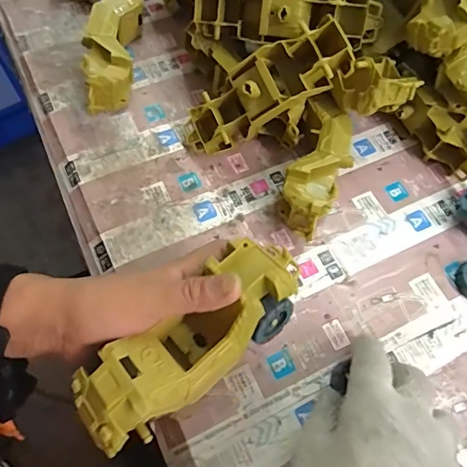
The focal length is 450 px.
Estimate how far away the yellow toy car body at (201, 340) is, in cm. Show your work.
Opposite edges: (85, 427), (290, 254)
Physical size: about 18.3 cm
Apparent size = sqrt((290 - 85)^2 + (427 - 254)^2) = 268 px
Depth = focal length * physical size / apparent size = 450 * 18.3 / 268 = 30.7 cm
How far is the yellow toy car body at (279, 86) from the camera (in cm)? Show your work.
Opposite edges: (193, 149), (347, 38)
Physical size: about 18.1 cm
Apparent size = sqrt((347 - 193)^2 + (149 - 38)^2) = 190 px
Depth = focal length * physical size / apparent size = 450 * 18.1 / 190 = 42.9 cm
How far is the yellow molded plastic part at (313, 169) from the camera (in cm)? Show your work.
Opposite edges: (333, 98), (291, 229)
Physical size: about 13.1 cm
Apparent size = sqrt((333 - 291)^2 + (229 - 98)^2) = 138 px
Depth = focal length * physical size / apparent size = 450 * 13.1 / 138 = 42.7 cm
